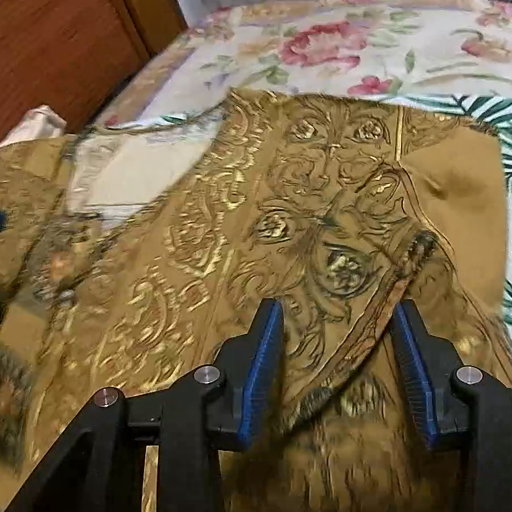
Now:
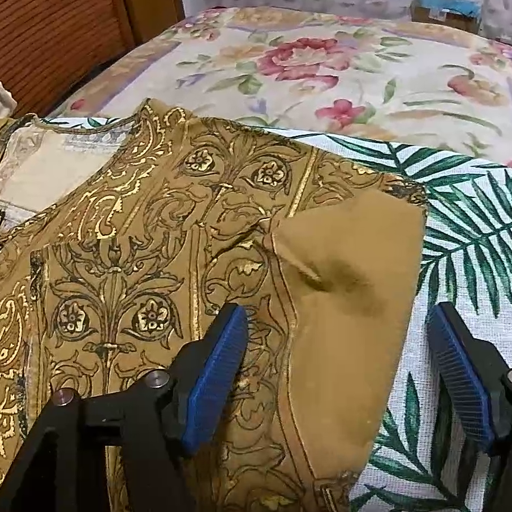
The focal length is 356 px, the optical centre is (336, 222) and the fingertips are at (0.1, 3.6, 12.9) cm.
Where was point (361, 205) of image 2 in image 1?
[457, 139]
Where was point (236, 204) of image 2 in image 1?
[350, 157]
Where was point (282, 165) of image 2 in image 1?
[377, 122]
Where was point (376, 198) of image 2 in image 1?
[466, 133]
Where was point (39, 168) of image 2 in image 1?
[128, 168]
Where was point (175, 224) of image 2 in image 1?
[302, 181]
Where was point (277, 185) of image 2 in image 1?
[378, 138]
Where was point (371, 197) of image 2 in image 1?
[462, 132]
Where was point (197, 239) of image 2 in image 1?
[328, 187]
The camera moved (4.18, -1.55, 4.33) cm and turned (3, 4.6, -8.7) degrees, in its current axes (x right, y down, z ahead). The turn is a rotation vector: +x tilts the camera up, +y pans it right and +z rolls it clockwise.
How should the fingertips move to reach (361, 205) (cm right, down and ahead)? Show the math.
Same point in image 1: (457, 139)
Lens distortion: too large to triangulate
Depth ≈ 13.4 cm
Right of the camera = (x - centre x) · depth / focal length = (361 - 336) · 13.4 / 356 = 0.9 cm
Down from the camera = (y - centre y) · depth / focal length = (205 - 222) · 13.4 / 356 = -0.6 cm
From the fingertips = (right, down, depth) - fingertips = (0.9, -0.6, 13.4) - (0.1, 3.6, 12.9) = (0.8, -4.2, 0.5) cm
Would closing now pinch that exact spot? no
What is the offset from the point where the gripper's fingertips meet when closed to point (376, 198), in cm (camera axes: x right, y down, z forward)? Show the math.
Same point in image 1: (466, 133)
Lens distortion: too large to triangulate
Depth ≈ 13.6 cm
Right of the camera = (x - centre x) · depth / focal length = (376 - 336) · 13.6 / 356 = 1.5 cm
Down from the camera = (y - centre y) · depth / focal length = (198 - 222) · 13.6 / 356 = -0.9 cm
From the fingertips = (right, down, depth) - fingertips = (1.5, -0.9, 13.6) - (0.1, 3.6, 12.9) = (1.4, -4.5, 0.7) cm
Would closing now pinch that exact spot? no
